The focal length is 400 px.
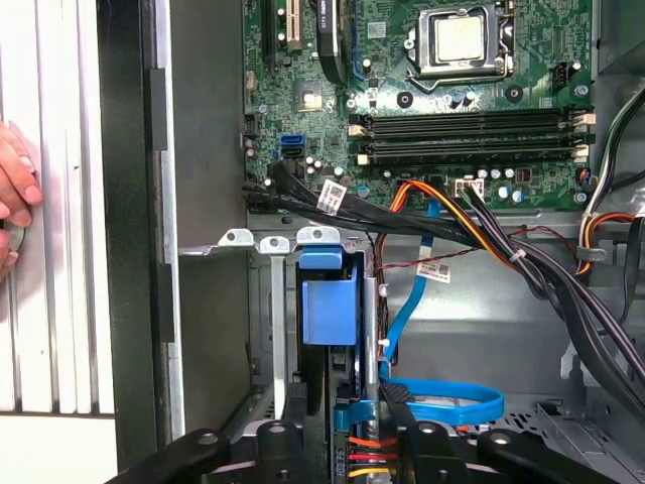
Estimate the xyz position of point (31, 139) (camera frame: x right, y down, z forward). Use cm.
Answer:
(-26.2, -9.8, 35.7)

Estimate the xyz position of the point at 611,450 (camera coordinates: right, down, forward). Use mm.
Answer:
(180, 125, 245)

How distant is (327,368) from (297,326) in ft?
0.072

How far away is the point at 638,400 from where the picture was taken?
0.176m

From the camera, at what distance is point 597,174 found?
275 mm

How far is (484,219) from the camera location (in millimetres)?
239

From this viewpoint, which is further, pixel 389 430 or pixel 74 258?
pixel 74 258

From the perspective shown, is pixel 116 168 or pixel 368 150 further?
pixel 368 150

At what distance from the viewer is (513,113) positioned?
273mm

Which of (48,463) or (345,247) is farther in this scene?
(48,463)

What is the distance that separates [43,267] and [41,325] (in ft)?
0.177

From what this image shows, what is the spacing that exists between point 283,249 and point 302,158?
0.502ft

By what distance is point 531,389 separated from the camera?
0.305 metres

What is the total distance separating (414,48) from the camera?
11.22 inches

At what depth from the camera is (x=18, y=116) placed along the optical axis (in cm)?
35.8

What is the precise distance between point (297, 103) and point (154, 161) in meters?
0.169

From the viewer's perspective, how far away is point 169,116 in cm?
15.6

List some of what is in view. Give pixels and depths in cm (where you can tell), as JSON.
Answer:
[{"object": "flat blue data cable", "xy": [464, 413]}, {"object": "disk", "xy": [329, 308], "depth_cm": 16.3}]
